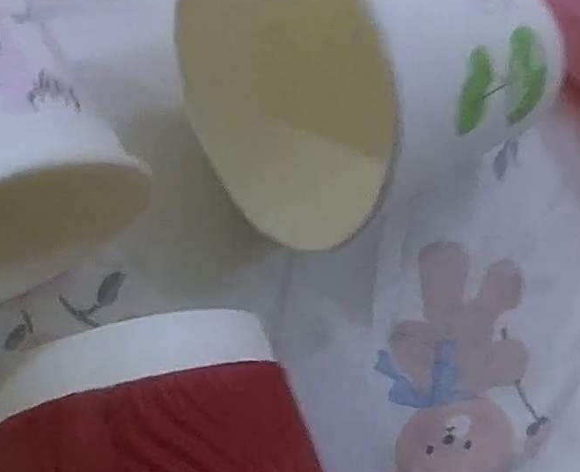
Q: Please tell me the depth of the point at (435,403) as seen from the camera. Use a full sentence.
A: Along the camera's viewing axis, the point at (435,403) is 14 cm out.
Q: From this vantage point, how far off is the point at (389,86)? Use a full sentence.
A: Looking through the camera, the point at (389,86) is about 8 cm away.
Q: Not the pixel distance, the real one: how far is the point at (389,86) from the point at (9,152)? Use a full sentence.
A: distance from the point at (389,86) to the point at (9,152) is roughly 6 cm
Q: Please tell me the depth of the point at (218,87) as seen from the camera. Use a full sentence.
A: The point at (218,87) has a depth from the camera of 12 cm.
